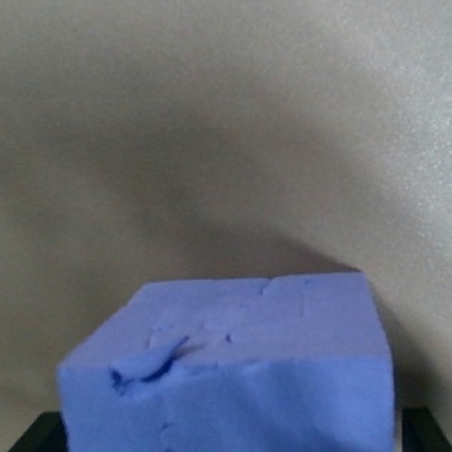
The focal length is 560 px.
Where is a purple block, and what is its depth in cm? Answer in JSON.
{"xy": [229, 404], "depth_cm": 9.9}
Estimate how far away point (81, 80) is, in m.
0.151
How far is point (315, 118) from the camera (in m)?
0.147
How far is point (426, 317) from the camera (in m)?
0.153
